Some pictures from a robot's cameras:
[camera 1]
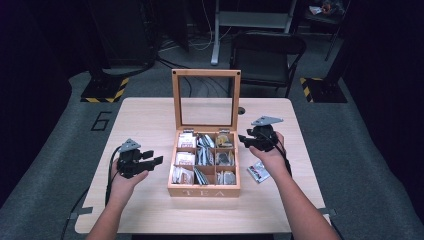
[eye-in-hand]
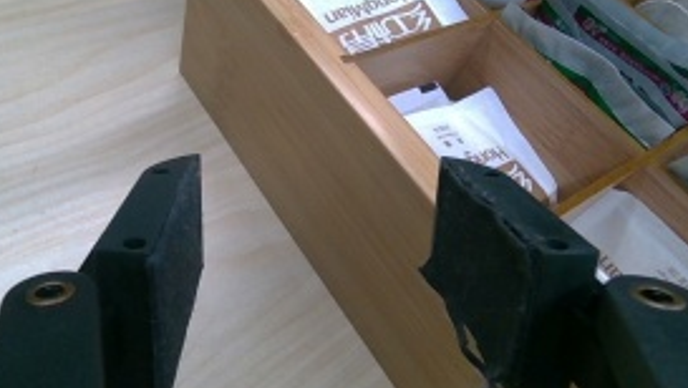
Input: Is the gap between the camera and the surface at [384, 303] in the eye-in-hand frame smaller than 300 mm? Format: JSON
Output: {"result": true}
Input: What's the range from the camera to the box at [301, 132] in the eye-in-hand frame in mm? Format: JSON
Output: {"result_mm": 181}
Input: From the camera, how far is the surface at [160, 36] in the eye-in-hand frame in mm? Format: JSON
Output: {"result_mm": 252}
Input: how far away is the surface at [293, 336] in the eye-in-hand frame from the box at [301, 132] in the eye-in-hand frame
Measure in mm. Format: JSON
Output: {"result_mm": 70}
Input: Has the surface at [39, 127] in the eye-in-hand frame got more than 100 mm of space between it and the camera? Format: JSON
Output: {"result": true}
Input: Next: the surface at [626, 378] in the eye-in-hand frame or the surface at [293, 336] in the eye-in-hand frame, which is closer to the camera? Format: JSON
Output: {"result": "surface at [626, 378] in the eye-in-hand frame"}
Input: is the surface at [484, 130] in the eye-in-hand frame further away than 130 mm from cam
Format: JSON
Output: {"result": true}
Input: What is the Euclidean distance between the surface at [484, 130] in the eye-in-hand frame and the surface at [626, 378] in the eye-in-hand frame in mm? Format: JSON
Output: {"result_mm": 149}
